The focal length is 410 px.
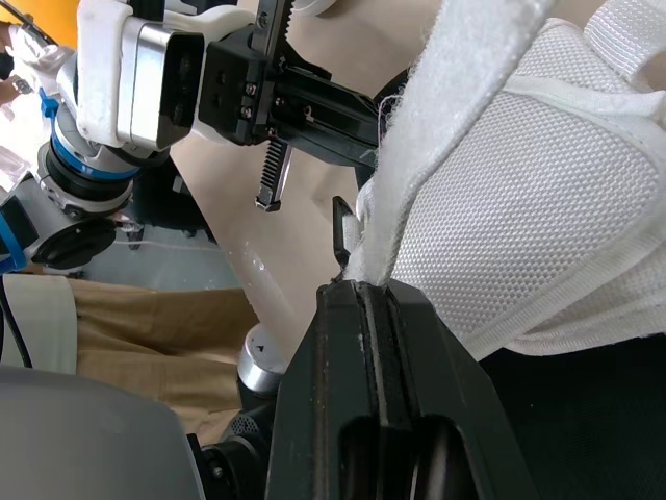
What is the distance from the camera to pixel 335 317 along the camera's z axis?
7.1 centimetres

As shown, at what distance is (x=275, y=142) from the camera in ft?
0.70

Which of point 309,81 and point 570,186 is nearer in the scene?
point 570,186

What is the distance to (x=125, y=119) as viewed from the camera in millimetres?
149

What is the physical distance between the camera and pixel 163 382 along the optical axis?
27.03 inches

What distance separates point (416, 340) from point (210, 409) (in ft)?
2.50

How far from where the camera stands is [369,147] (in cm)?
17.6

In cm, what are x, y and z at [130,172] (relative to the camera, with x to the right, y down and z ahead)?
(-14.0, -5.7, 27.5)

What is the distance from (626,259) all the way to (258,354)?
1.283 feet

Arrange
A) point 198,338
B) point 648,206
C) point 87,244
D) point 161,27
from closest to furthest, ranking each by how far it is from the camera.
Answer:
point 648,206
point 161,27
point 87,244
point 198,338

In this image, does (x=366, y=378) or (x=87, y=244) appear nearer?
(x=366, y=378)

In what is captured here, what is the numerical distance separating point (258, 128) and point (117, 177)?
138 millimetres

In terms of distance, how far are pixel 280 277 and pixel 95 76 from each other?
14.9cm

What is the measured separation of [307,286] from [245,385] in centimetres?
25.9

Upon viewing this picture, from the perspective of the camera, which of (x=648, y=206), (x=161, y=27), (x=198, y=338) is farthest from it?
(x=198, y=338)

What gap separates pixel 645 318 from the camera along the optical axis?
10.6 cm

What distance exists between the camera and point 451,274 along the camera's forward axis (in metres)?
0.13

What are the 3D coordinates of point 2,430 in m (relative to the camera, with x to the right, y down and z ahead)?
(-0.202, 0.107, 0.243)

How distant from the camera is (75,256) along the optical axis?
32.2 cm

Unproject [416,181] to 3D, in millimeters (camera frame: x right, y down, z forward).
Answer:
(16, -14, 76)

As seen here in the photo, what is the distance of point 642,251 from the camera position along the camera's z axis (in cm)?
10.1
